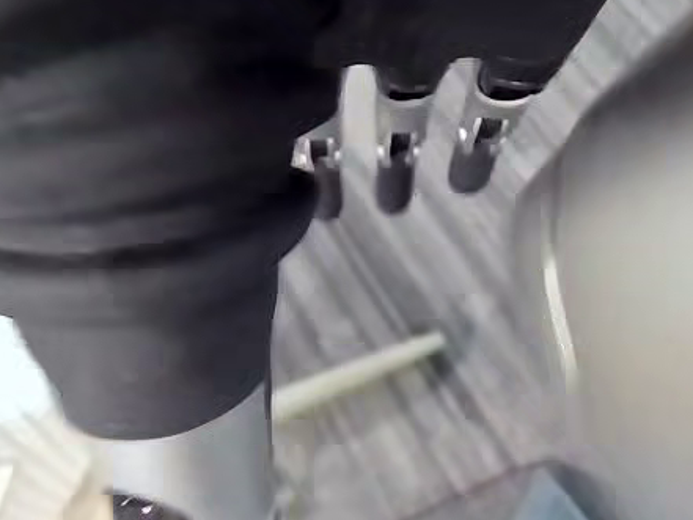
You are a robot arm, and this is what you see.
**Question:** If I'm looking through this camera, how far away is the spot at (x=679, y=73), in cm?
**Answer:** 15.6 cm

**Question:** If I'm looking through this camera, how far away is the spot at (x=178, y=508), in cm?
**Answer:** 7.3 cm

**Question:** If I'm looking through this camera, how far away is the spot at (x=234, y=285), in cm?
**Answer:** 6.2 cm

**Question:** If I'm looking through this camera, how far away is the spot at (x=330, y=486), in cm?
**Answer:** 82.3 cm

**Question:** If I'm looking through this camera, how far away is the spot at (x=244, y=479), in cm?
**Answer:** 7.8 cm

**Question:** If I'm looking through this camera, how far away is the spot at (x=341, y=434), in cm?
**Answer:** 79.7 cm

